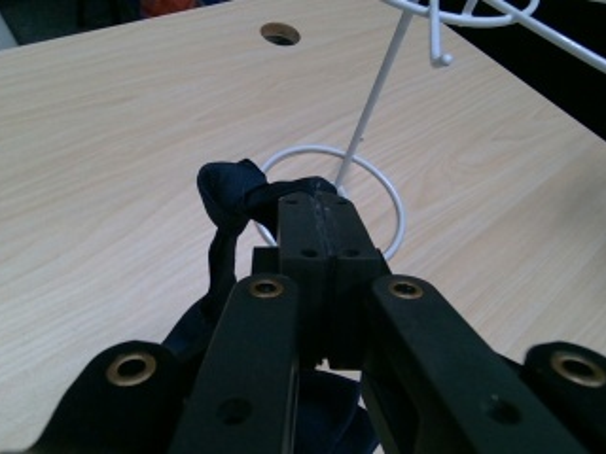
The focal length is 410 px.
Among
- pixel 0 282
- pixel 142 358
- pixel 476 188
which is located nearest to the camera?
pixel 142 358

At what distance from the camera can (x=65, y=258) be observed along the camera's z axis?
0.287m

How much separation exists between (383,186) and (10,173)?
319 mm

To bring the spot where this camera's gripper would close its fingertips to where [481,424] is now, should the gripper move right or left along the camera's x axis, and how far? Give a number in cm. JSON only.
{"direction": "right", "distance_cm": 1.7}

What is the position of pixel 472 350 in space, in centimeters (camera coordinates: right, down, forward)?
(2.5, 1.8, 6.2)

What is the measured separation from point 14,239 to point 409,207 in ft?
1.067

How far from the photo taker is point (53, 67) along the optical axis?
389 mm

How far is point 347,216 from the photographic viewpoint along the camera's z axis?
106mm

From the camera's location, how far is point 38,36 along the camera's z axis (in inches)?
50.33

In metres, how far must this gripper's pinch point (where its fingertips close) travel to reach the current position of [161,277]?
0.216

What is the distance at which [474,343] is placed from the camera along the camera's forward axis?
64mm

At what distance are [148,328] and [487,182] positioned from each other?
0.352 metres

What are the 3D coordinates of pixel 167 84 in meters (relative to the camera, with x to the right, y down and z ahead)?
(-0.137, -0.145, 0.409)

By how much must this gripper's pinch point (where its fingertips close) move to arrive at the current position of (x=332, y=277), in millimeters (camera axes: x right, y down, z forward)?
(1, 9, -25)

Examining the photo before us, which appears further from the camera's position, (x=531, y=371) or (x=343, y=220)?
(x=343, y=220)

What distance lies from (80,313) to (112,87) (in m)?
0.232

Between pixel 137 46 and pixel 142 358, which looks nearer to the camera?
pixel 142 358

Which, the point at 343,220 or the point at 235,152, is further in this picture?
the point at 235,152

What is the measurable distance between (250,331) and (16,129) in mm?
377

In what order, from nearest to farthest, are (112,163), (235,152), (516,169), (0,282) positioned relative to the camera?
(0,282) < (112,163) < (235,152) < (516,169)

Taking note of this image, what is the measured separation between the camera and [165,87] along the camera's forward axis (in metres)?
0.407

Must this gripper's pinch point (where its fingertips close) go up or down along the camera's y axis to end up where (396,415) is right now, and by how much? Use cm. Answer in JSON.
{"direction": "down", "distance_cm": 3.1}

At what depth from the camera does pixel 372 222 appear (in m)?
0.366

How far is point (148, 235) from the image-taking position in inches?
12.28

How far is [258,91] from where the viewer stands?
0.433 m

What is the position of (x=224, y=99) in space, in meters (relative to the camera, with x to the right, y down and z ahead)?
(-0.081, -0.130, 0.416)

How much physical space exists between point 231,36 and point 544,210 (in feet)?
1.283
